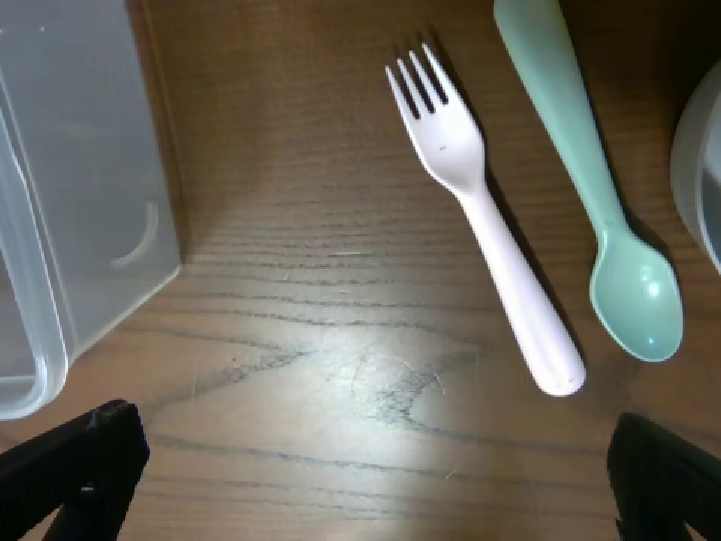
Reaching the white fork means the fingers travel 28 mm right, 41 mm up and 126 mm forward.
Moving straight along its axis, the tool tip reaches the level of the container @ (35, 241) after 50 mm.
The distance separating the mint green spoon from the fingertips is 152 mm.
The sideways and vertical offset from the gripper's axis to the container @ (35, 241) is 91 mm left and 23 mm up.
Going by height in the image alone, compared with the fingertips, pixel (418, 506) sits lower.
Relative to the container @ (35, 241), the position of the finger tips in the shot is lower.
